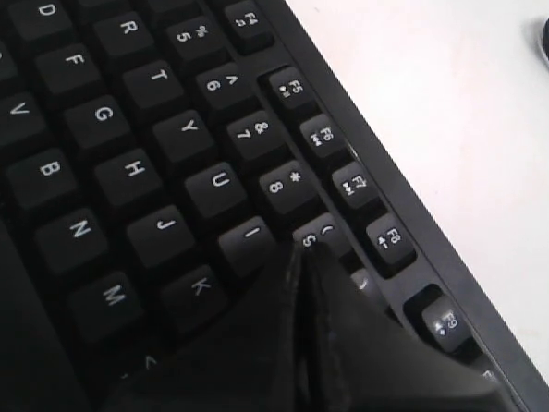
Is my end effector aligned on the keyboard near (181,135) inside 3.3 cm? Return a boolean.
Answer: false
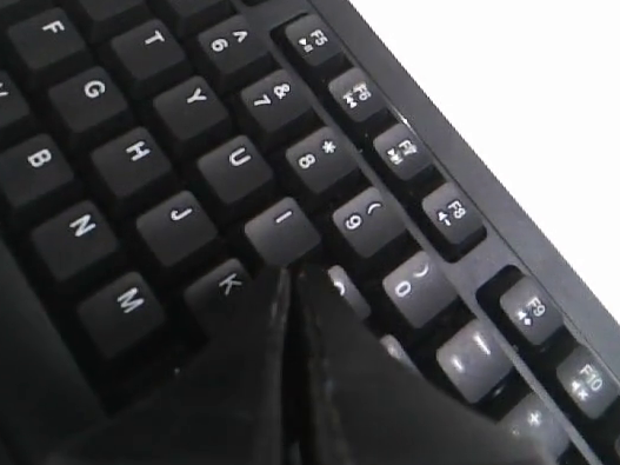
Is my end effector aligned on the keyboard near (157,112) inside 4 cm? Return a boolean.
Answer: false
